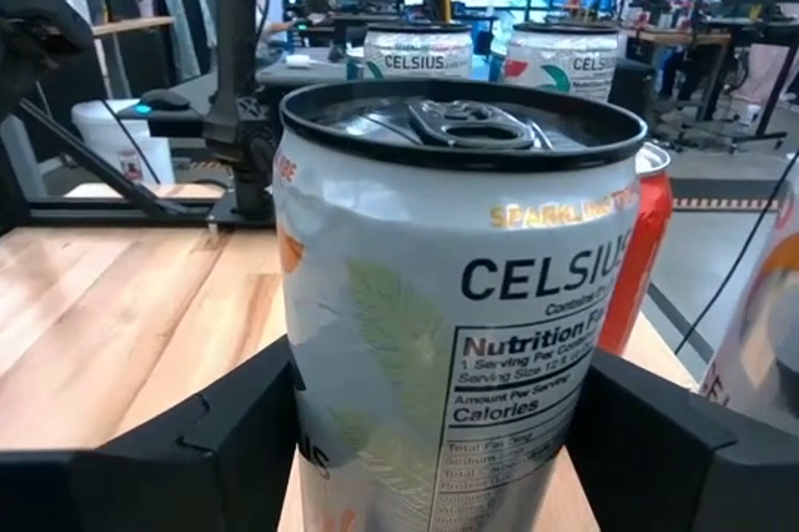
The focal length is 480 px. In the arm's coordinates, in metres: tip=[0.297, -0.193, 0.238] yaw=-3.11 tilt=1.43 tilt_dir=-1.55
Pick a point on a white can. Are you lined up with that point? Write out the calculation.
White can: pixel (560, 53)
Spot straight below the gripper: (432, 350)
Error right in the picture ≈ 0.072 m
Error up in the picture ≈ 0.171 m
Picture right, in the arm's axes = (cos(yaw), sin(yaw)) = (cos(-3.11), sin(-3.11)) = (-1.000, -0.032)
Picture up, in the arm's axes = (-sin(yaw), cos(yaw)) = (0.032, -1.000)
Move = error right × picture right + error up × picture up = 0.072 × (-1.000, -0.032) + 0.171 × (0.032, -1.000) = (-0.067, -0.173) m
Goal = tip + move = (0.297, -0.193) + (-0.067, -0.173) = (0.230, -0.366) m
Distance to move = √((-0.067)² + (-0.173)²) = 0.186 m
Lined up (within 0.02 m)? 0.186 ≥ 0.02, so no
